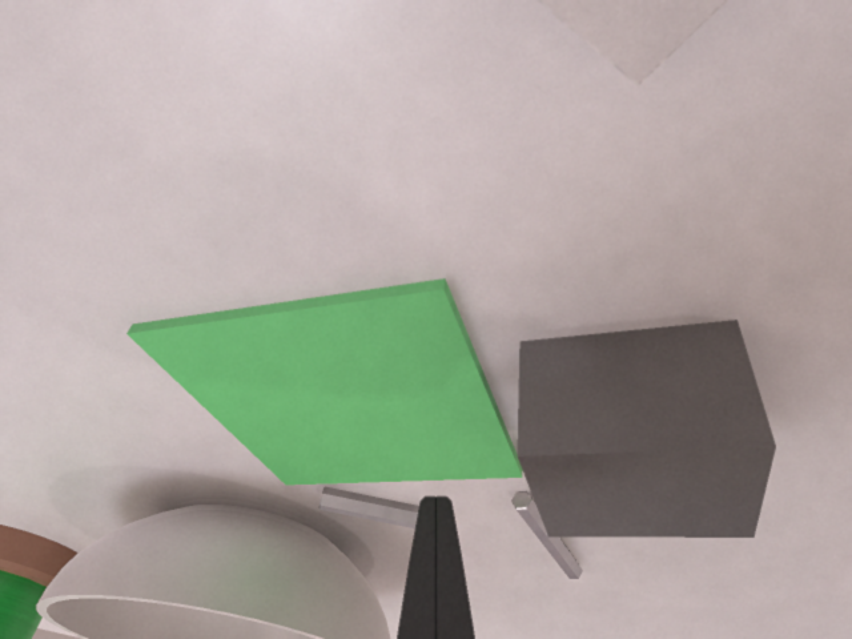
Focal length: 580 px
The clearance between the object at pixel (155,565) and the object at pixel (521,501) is 79 mm.
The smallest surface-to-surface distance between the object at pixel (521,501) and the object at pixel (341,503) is 40 mm.
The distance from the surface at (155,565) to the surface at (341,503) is 71 mm.
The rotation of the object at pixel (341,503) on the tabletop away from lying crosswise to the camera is 11 degrees.
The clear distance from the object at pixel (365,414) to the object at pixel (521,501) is 17 mm.
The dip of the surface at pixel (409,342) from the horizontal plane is 0 degrees.
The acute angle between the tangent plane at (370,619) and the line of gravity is 18 degrees.
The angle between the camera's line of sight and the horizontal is 41 degrees.
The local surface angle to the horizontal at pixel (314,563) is 54 degrees.
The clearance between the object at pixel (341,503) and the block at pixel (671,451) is 78 mm.
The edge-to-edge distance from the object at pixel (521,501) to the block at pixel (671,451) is 42 mm.
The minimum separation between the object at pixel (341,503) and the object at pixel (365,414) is 8 mm.
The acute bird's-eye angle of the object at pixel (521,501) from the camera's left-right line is 65 degrees.
